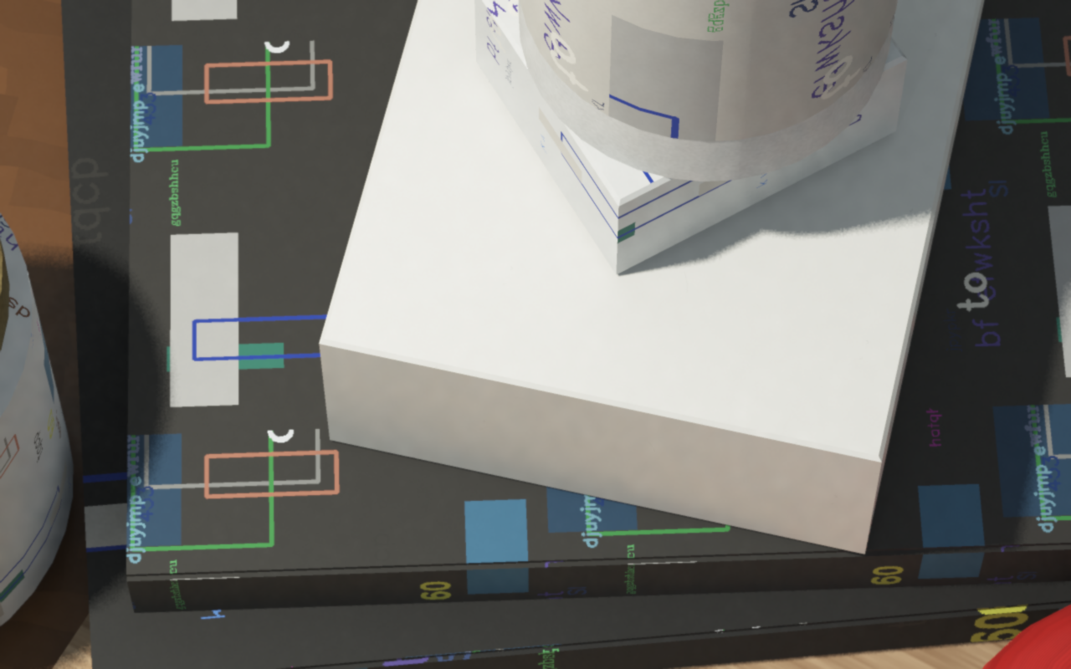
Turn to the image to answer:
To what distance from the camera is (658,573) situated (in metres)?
0.779

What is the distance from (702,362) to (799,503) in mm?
36

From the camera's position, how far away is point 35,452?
76.6 centimetres

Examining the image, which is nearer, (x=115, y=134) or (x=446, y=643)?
(x=446, y=643)

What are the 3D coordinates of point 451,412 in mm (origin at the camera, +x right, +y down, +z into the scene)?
(-16, 15, 760)

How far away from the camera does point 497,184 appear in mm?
760

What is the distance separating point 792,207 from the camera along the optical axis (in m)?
0.758

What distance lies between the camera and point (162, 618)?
786 mm

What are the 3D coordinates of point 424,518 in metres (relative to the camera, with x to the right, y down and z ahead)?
(-0.021, 0.036, 0.777)

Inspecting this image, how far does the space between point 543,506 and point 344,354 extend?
5.7 cm

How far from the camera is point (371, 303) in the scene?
0.749 meters

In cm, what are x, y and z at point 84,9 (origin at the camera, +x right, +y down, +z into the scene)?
(-9.5, -6.8, 84.8)

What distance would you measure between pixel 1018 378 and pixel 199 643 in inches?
6.62

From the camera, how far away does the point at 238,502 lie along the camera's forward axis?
0.779 m

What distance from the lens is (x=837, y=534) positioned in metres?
0.768

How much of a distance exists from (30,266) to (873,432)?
19.9cm

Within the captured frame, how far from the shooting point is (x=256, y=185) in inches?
31.89

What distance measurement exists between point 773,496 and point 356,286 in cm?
8.8

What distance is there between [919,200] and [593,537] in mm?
90
